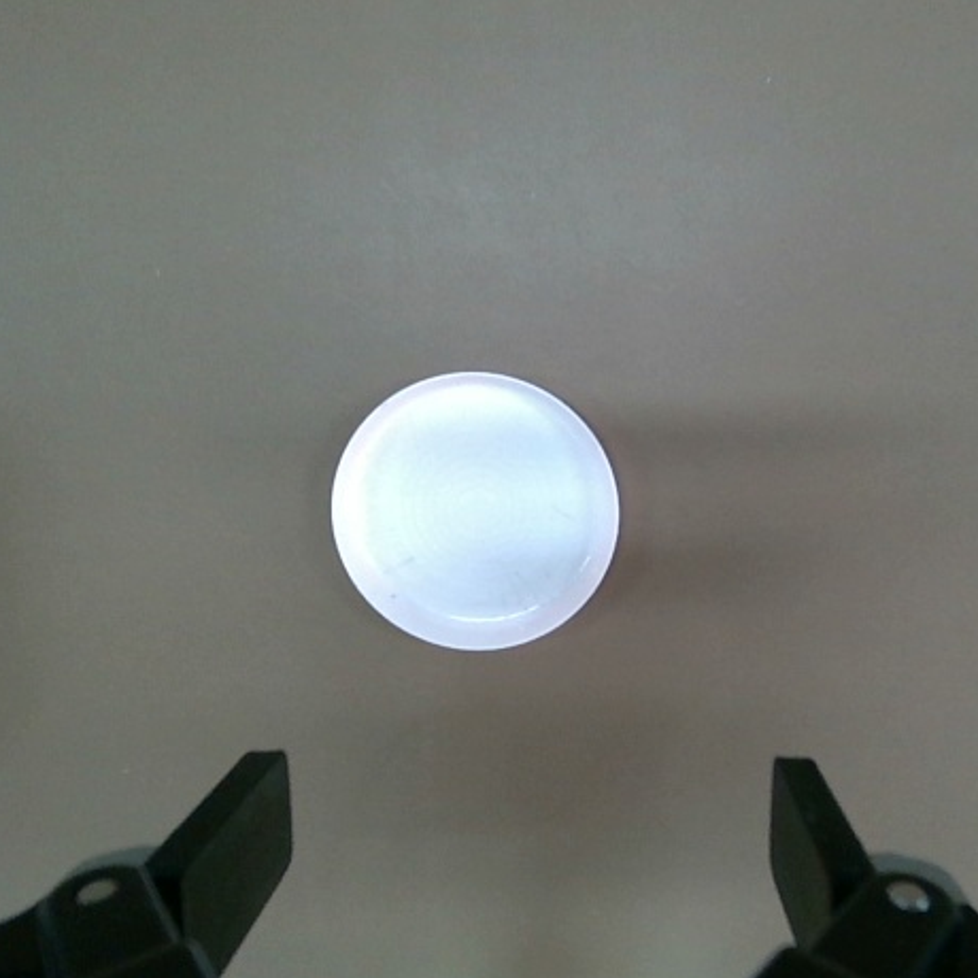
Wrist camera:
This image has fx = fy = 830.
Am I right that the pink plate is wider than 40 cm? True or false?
False.

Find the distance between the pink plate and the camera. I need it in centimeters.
54.3 cm.

